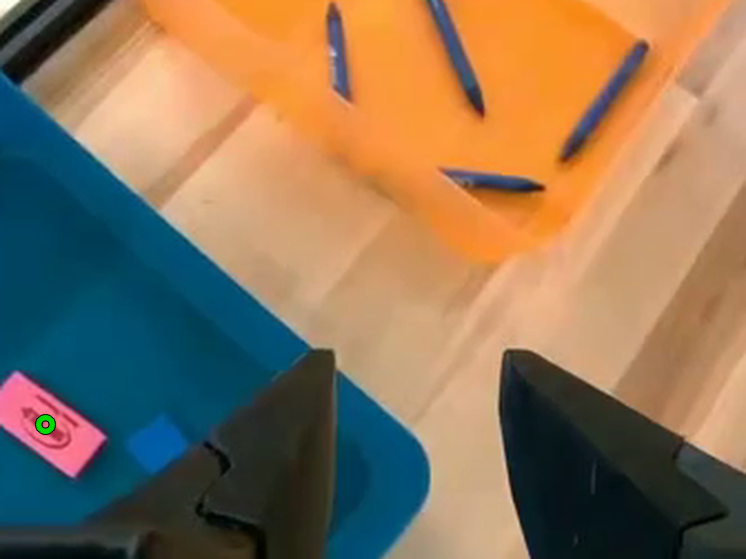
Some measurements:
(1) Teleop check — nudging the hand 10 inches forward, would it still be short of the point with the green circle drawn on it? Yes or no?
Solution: No.
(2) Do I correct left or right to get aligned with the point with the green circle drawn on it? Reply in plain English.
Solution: Left.
